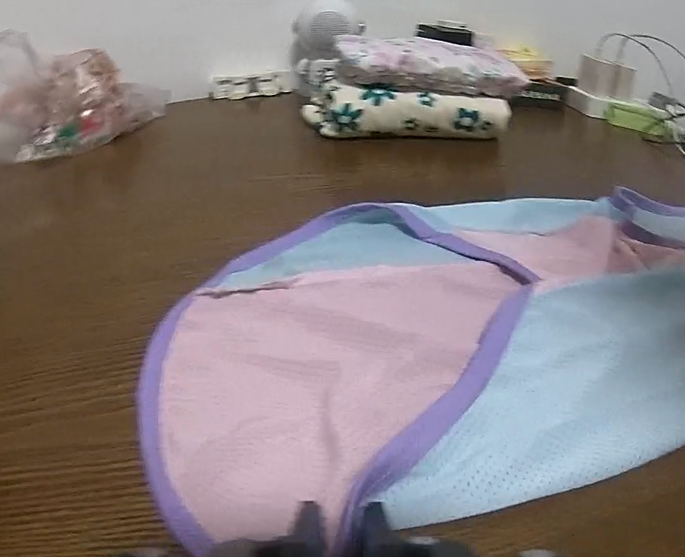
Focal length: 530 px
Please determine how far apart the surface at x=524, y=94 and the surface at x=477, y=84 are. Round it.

The real-world distance between the surface at x=524, y=94 and the surface at x=477, y=84 is approximately 24 cm.

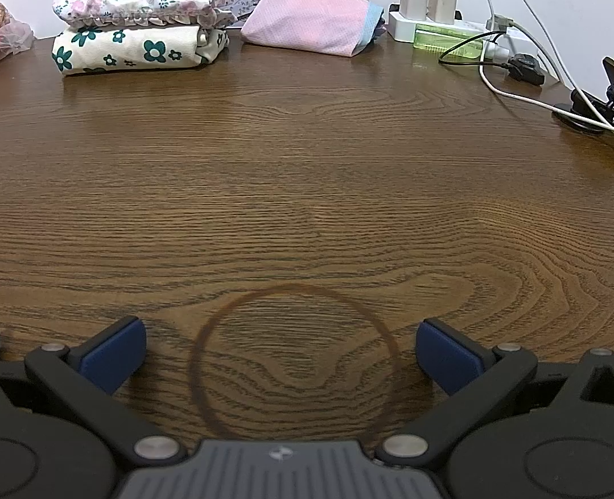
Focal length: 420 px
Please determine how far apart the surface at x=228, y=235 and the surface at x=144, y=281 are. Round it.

The real-world distance between the surface at x=228, y=235 and the surface at x=144, y=281 is approximately 5 cm.

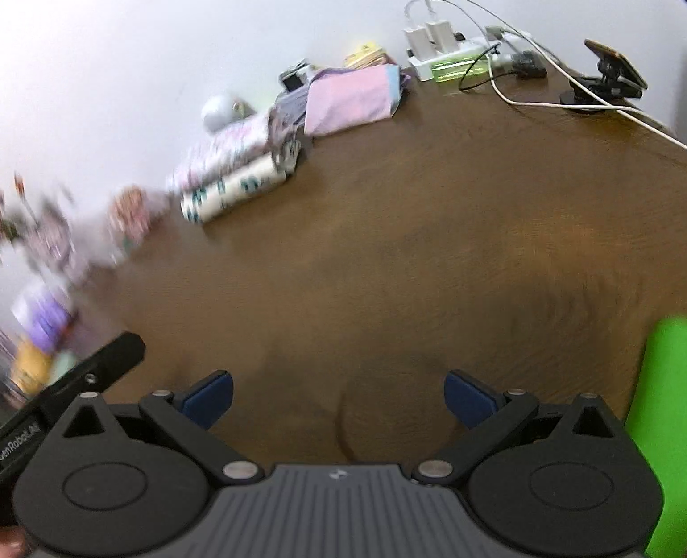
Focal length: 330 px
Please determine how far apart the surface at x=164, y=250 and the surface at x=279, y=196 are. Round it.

The real-world distance between the surface at x=164, y=250 and the surface at x=279, y=196 is approximately 25 cm.

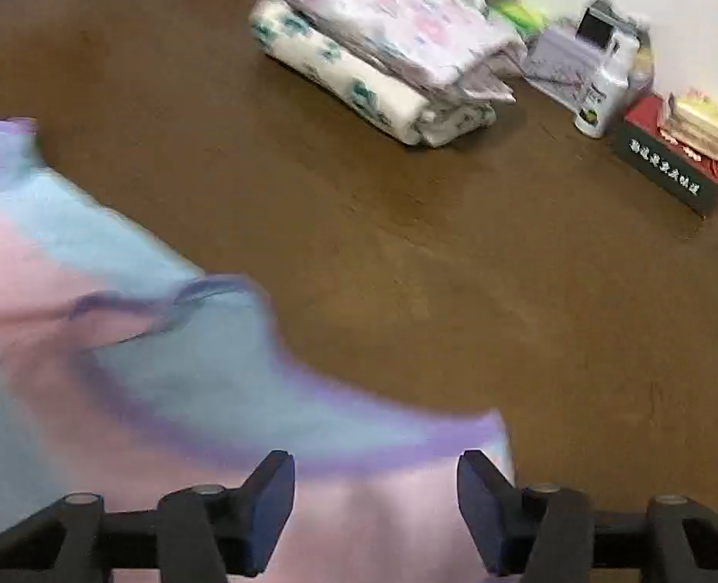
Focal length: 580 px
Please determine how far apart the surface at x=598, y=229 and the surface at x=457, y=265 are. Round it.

The real-world distance between the surface at x=598, y=229 and the surface at x=457, y=265 is approximately 13 cm.

